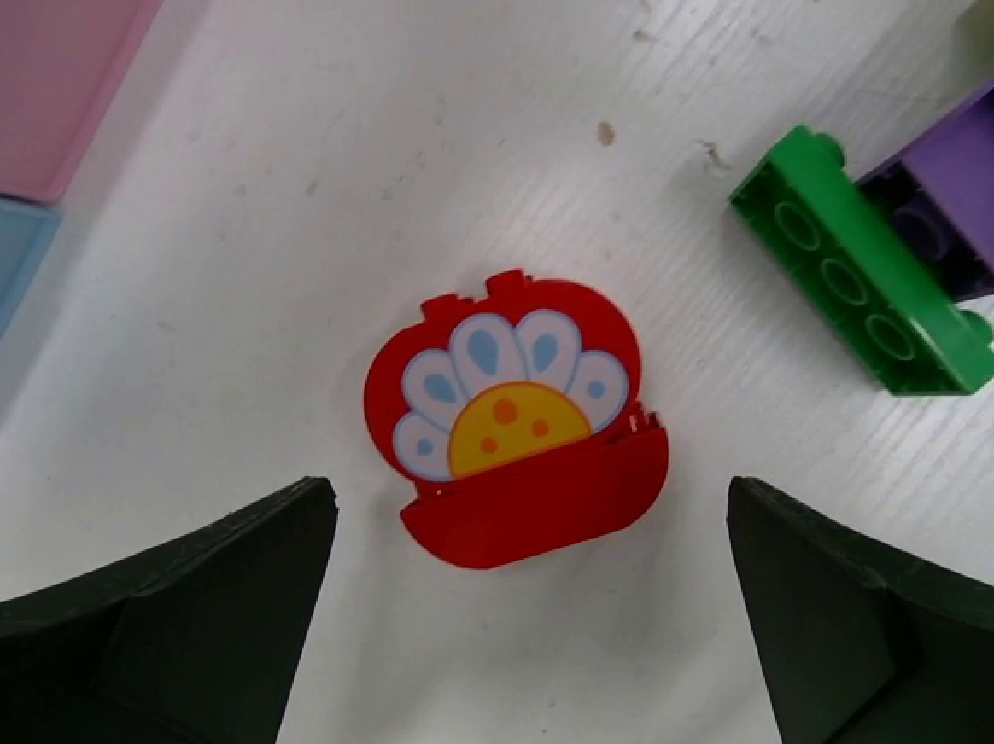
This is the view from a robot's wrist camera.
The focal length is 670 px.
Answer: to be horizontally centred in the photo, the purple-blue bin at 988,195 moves left.
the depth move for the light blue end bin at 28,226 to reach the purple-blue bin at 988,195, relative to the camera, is closer
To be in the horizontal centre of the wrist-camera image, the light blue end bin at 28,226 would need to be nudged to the right.
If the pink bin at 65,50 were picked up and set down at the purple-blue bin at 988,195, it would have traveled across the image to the right.
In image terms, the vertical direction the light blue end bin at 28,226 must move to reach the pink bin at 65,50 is up.
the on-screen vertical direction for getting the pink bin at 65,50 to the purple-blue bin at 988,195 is down
